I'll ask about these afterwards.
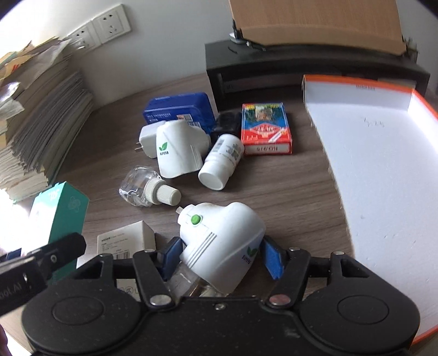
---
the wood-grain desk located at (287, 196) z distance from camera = 19.3 cm
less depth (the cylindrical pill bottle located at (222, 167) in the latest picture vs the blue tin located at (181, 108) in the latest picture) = the cylindrical pill bottle
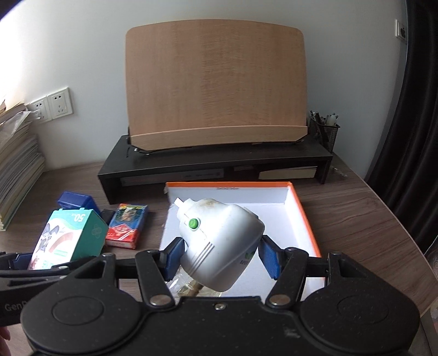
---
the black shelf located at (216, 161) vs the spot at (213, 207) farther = the black shelf located at (216, 161)
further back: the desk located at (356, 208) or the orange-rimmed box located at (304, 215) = the desk
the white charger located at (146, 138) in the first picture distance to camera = 24.1 cm
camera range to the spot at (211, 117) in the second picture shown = 39.4 cm
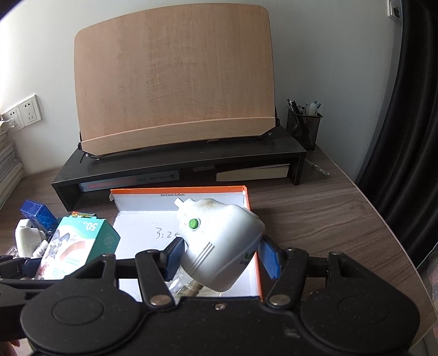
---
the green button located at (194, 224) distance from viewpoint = 12.5 cm
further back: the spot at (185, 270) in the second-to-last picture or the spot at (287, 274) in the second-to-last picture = the spot at (185, 270) in the second-to-last picture
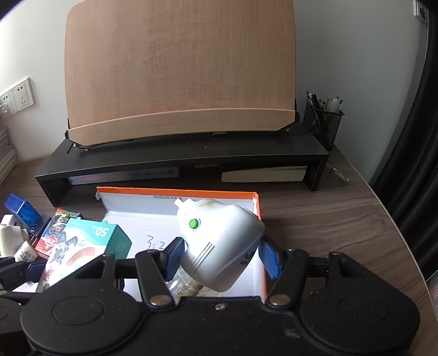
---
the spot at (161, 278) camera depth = 7.0 cm
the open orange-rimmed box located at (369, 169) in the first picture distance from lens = 18.7 cm
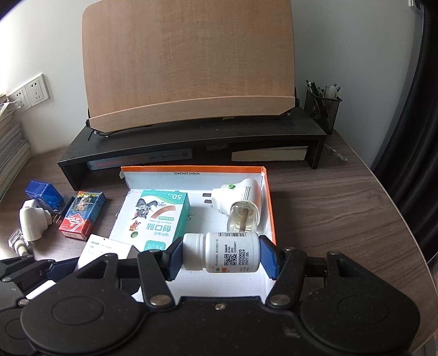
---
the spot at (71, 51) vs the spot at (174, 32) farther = the spot at (71, 51)
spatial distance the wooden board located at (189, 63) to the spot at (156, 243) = 28.3 cm
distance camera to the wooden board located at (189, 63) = 29.0 cm
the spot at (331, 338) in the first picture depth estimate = 3.6 cm
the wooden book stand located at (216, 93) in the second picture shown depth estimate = 37.6 cm
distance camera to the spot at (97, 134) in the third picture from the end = 33.4 cm
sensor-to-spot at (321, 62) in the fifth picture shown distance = 39.8 cm
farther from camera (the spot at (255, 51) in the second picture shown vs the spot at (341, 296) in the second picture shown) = the spot at (255, 51) in the second picture shown
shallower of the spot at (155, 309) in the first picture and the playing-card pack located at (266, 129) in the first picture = the spot at (155, 309) in the first picture
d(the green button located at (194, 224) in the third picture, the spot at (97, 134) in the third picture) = 33.3 cm
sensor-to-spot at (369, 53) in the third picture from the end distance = 39.4 cm
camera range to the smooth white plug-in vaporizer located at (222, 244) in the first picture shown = 11.2 cm
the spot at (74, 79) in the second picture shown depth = 38.7 cm
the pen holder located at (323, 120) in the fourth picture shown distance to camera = 38.4 cm
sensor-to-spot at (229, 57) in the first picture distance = 26.8 cm
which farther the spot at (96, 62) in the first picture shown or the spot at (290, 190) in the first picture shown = the spot at (96, 62) in the first picture shown
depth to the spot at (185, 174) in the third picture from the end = 41.3 cm
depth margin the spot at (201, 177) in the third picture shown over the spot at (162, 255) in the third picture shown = 30.8 cm
